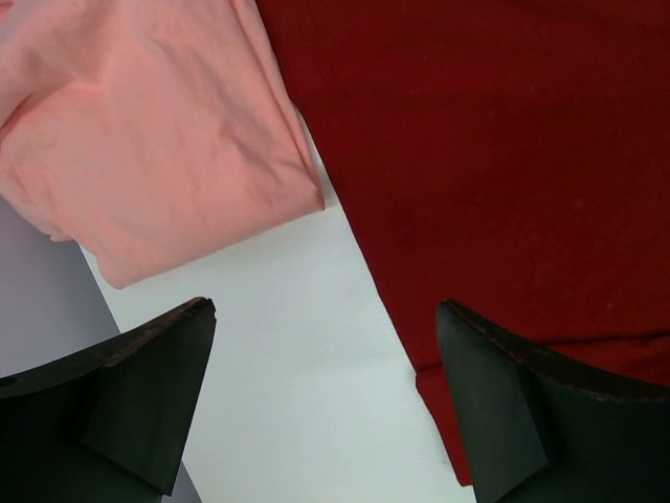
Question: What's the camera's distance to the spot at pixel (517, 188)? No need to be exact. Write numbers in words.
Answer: twenty-two centimetres

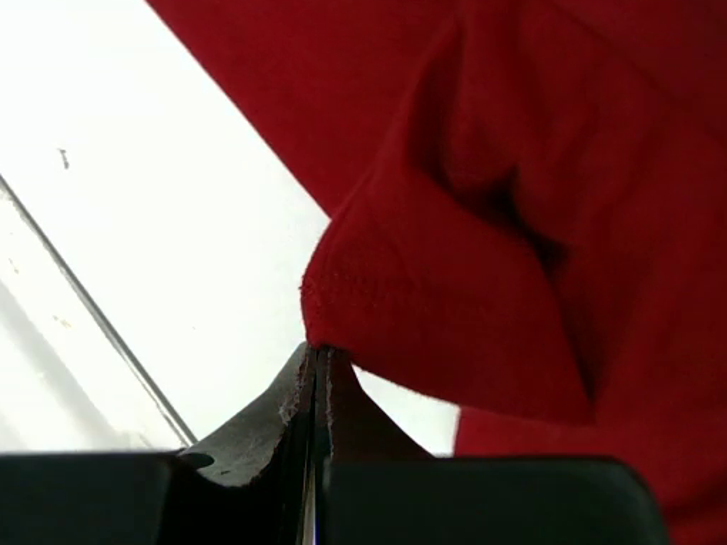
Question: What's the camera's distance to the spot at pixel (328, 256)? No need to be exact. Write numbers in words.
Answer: fifteen centimetres

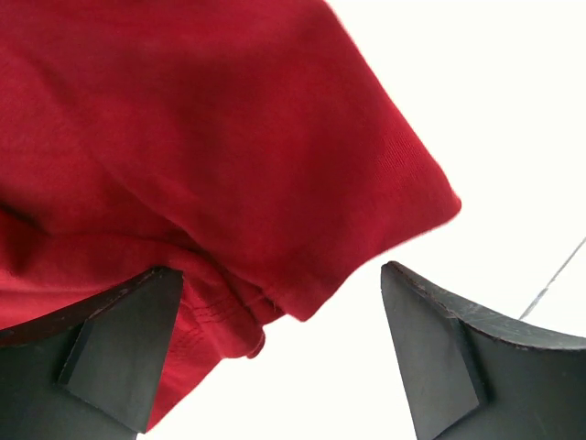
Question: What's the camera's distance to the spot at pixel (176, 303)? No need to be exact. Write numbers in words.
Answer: fourteen centimetres

